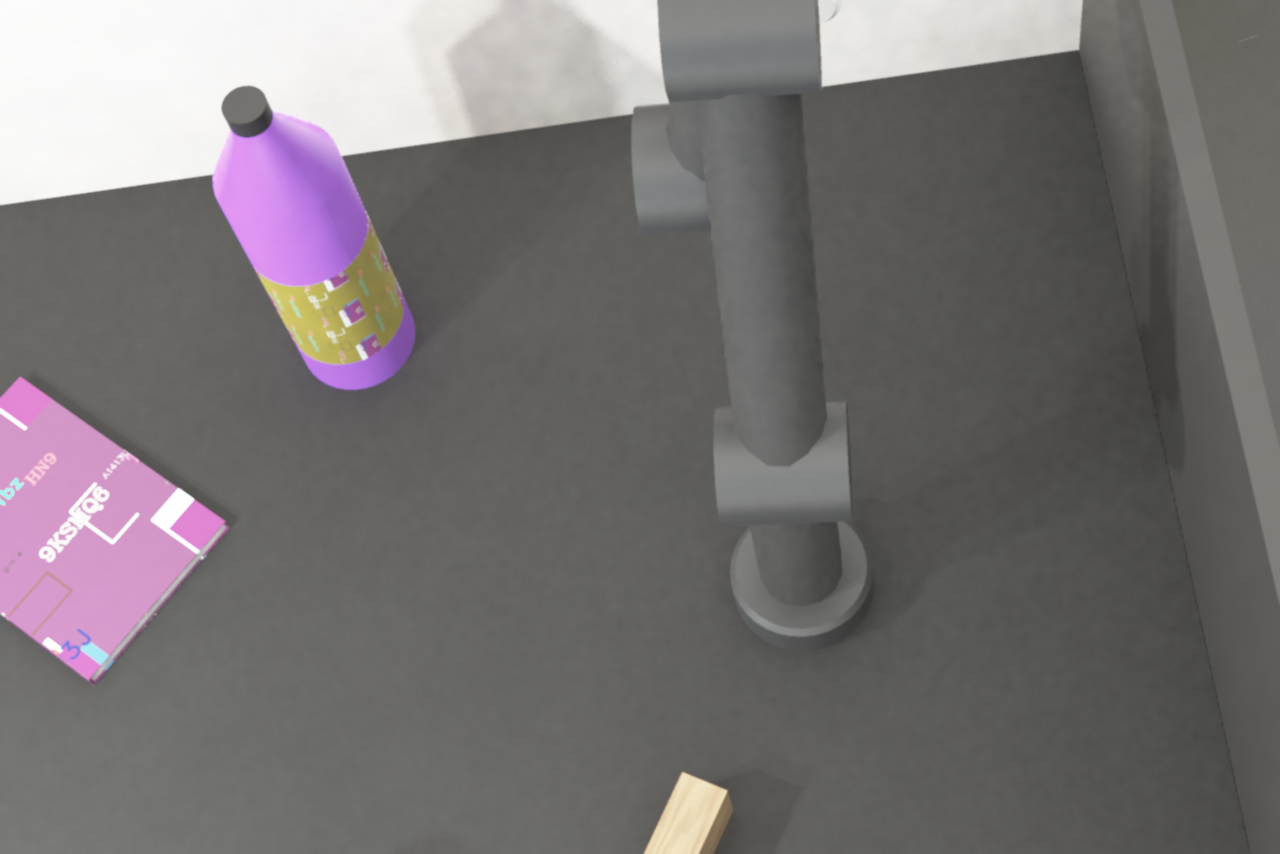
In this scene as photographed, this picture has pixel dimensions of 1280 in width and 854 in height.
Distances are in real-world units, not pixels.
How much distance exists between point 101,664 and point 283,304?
289 millimetres

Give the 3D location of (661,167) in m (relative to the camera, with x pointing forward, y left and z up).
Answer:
(1.274, -0.012, 0.147)

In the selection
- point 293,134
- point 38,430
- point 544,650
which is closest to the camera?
point 293,134

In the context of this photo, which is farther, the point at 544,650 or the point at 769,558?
the point at 544,650

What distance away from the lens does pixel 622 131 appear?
1775 mm

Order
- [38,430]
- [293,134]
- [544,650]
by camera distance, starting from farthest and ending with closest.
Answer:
[38,430] > [544,650] > [293,134]

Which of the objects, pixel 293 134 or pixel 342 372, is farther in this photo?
pixel 342 372

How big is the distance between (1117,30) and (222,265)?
27.80 inches

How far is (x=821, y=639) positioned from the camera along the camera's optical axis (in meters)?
1.541

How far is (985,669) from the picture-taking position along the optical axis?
1537mm

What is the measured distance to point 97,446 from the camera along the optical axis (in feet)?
5.552

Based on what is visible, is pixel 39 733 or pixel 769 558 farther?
pixel 39 733

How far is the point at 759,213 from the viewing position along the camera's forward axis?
124.3 cm

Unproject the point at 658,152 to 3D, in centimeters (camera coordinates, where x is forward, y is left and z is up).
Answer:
(127.4, -1.0, 15.5)

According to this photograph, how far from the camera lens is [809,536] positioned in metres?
1.439

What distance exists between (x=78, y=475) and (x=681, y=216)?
2.014 feet

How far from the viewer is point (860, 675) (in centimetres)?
154.7

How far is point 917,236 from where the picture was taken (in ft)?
5.570

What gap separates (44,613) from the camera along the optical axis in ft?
5.362

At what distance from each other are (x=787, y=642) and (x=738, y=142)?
45.1 centimetres

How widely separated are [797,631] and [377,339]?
0.382 metres

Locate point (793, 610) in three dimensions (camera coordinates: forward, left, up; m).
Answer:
(1.537, -0.105, -0.125)

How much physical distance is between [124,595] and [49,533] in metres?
0.082
